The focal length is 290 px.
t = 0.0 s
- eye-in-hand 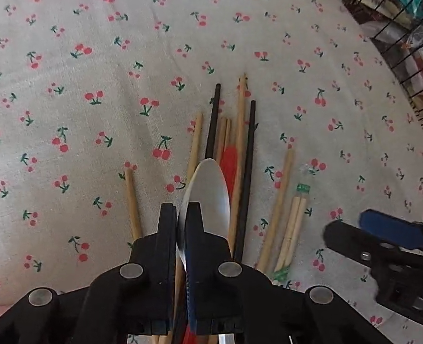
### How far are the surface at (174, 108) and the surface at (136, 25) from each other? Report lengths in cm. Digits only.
8.7

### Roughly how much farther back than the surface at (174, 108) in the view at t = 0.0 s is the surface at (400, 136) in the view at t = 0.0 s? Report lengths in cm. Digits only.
4.7

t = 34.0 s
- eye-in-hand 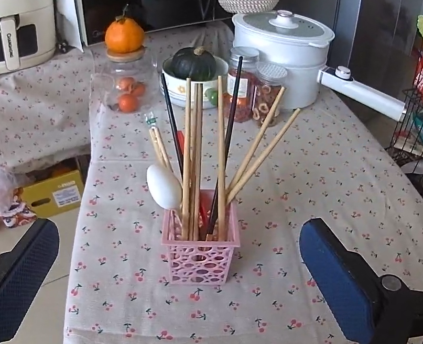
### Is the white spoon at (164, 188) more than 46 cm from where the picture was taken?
no

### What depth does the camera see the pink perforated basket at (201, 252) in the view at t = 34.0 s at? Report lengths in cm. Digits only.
30.0

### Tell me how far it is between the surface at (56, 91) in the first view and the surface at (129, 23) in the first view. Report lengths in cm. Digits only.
8.9

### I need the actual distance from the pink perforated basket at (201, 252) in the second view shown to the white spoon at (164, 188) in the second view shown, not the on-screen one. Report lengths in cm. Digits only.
7.8

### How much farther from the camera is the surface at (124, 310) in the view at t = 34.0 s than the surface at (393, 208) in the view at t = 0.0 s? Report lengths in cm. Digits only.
7.2

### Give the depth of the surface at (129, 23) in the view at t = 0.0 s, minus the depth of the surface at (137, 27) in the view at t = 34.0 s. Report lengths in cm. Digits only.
-30.4

